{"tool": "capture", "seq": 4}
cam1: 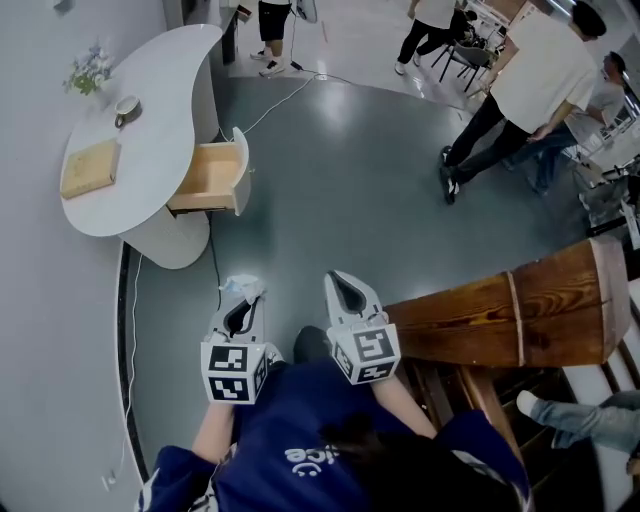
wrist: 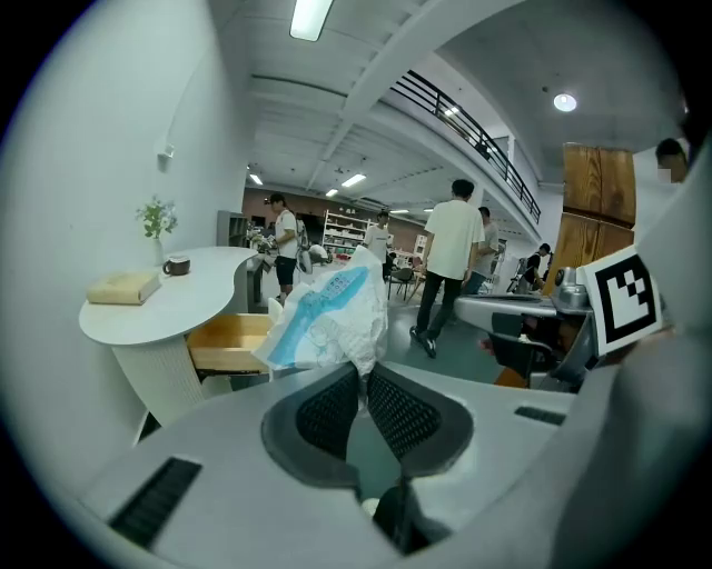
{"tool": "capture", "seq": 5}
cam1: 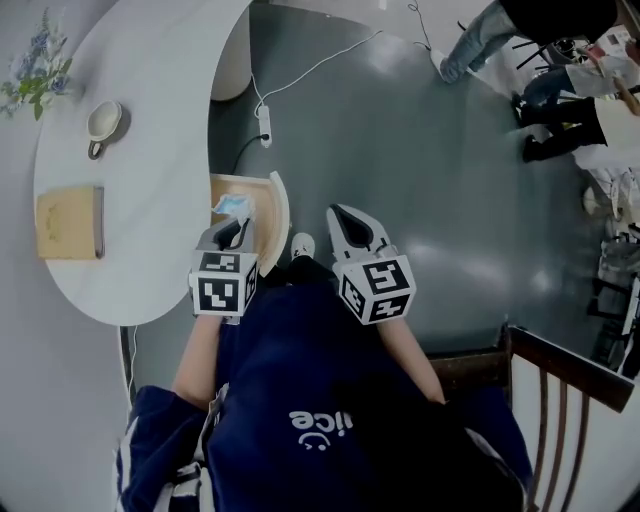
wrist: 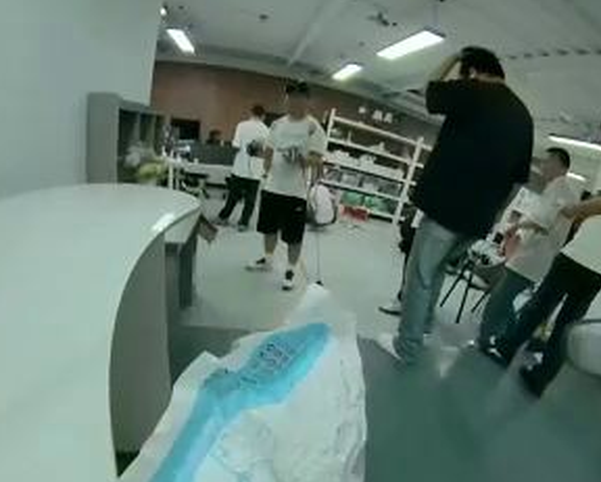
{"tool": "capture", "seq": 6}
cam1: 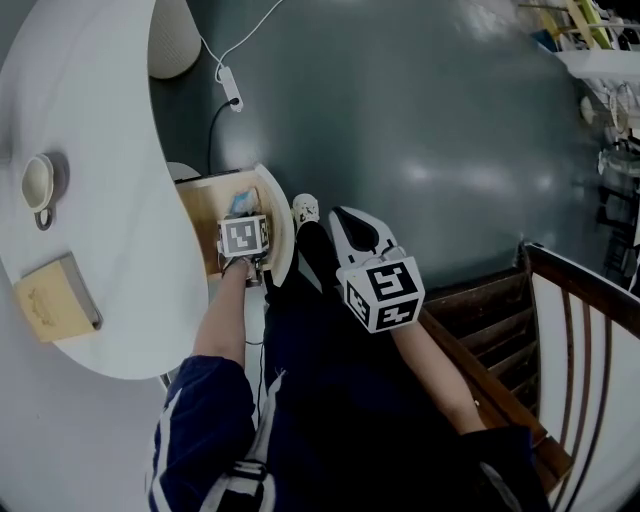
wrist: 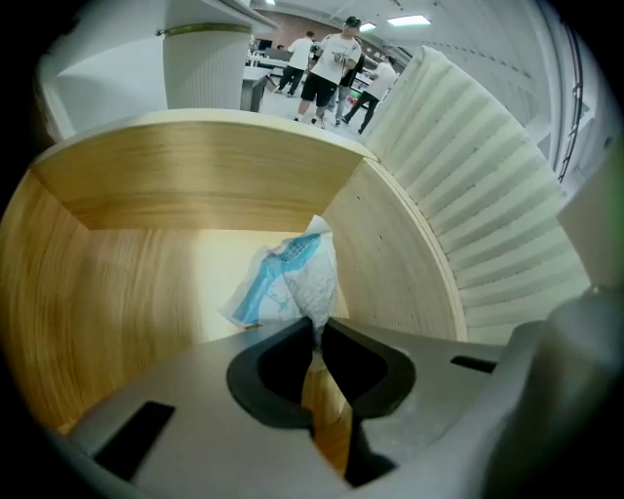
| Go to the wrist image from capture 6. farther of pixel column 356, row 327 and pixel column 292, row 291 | pixel column 292, row 291 |
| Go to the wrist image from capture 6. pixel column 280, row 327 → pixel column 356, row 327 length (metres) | 0.05 |
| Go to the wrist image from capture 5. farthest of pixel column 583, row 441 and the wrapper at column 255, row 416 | pixel column 583, row 441 |
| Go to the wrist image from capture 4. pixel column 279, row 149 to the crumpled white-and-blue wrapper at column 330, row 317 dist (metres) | 4.30 |
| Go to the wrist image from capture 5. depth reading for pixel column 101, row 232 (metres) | 0.47 |
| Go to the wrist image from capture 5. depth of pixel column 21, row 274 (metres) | 0.31 |
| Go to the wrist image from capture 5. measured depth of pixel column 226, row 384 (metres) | 0.11 |
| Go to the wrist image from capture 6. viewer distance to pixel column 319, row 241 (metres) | 0.11 |
